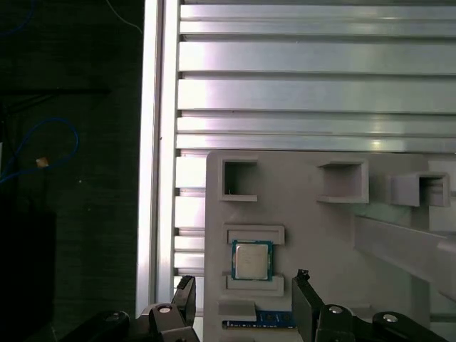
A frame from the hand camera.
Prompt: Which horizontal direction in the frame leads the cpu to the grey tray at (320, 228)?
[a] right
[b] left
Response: a

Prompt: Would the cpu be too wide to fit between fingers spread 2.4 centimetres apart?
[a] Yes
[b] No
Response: a

